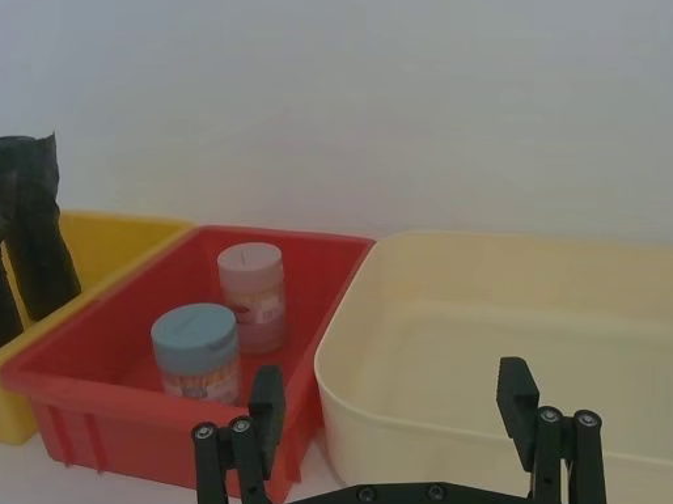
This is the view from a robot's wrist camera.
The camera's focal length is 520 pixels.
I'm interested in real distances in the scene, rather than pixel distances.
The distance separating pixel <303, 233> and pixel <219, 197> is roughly 5.5 inches.
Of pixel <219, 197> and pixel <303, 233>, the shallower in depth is pixel <303, 233>.
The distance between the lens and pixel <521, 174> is 18.6 inches.
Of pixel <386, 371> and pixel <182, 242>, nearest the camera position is pixel <386, 371>.
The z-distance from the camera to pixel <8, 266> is 18.8 inches.
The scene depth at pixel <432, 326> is 17.7 inches.
